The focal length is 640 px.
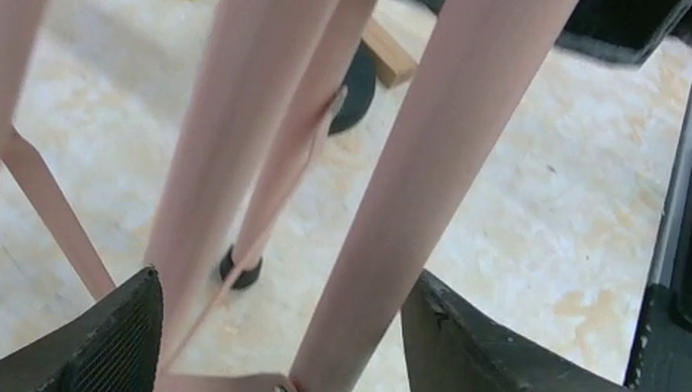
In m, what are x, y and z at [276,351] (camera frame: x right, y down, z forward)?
(-0.034, 0.074, 0.301)

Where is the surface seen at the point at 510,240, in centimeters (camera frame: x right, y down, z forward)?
(9.9, 2.8, 40.3)

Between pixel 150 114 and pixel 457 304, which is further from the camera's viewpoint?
pixel 150 114

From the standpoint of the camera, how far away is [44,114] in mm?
325

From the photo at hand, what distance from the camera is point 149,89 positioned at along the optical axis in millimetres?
362

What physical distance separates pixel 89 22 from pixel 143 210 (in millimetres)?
137

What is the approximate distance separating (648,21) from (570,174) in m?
0.356

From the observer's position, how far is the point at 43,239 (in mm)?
286

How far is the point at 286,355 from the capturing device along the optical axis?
0.992 ft

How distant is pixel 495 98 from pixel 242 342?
229 millimetres

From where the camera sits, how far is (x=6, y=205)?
0.946ft

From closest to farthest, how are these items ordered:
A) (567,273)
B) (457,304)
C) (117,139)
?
(457,304), (117,139), (567,273)

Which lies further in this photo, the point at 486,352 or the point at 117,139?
the point at 117,139

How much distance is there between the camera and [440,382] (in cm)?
11.3

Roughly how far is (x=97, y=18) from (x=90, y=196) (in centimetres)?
13.2

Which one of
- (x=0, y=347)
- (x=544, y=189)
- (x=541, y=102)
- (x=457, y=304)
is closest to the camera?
(x=457, y=304)

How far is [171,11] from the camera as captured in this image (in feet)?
1.333

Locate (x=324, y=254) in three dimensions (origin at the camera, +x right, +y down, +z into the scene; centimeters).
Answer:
(-1.3, 3.1, 34.5)

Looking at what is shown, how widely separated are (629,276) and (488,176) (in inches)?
4.32

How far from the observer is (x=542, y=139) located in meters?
0.475

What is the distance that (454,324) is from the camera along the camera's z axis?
4.27 inches

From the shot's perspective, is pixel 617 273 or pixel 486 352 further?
pixel 617 273
